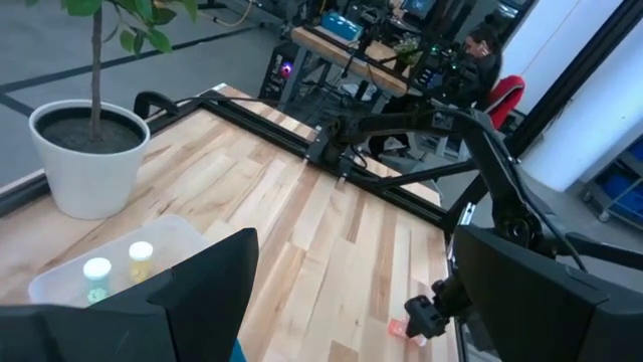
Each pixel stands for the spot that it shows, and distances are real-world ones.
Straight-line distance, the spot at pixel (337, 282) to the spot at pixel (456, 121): 13.6 inches.
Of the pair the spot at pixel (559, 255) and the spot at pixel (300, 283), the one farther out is the spot at pixel (300, 283).
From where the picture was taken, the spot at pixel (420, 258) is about 29.3 inches away.
